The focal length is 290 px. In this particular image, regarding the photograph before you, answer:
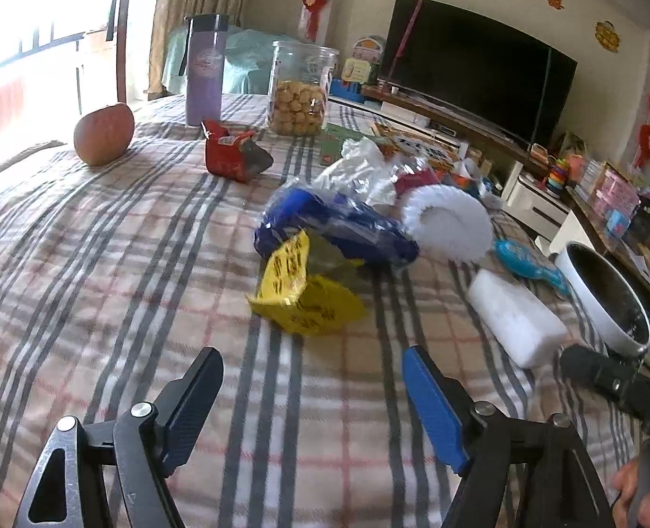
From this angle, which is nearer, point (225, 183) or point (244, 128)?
point (225, 183)

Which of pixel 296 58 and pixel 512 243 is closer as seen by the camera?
pixel 512 243

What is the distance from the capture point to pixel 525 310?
16.6 centimetres

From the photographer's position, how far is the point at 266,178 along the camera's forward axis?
0.30 m

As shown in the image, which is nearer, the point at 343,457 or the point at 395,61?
the point at 343,457

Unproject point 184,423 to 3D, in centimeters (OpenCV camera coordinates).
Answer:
(-4.0, 4.6, 6.9)

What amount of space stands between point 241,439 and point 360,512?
0.07 m

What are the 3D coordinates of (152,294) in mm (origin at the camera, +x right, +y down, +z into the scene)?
(-112, 19, 165)

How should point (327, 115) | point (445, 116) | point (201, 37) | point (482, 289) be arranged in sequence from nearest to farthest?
point (482, 289) → point (201, 37) → point (327, 115) → point (445, 116)

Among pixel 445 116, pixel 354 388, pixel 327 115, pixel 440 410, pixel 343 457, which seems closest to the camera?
pixel 440 410

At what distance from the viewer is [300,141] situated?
0.41 m

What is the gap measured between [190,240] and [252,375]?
11.7 cm

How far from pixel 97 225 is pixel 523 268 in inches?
15.59

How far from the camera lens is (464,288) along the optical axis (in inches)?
8.85

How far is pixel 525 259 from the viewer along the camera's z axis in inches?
9.62

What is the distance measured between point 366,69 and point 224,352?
2.10 metres

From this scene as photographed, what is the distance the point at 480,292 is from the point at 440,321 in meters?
0.04

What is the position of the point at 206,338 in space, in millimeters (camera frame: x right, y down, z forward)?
(-68, 42, 155)

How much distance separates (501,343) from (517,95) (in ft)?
5.96

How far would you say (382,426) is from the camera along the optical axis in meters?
0.13

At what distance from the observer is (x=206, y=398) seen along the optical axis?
0.09 m

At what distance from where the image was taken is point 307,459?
116 millimetres

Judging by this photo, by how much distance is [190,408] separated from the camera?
74 millimetres
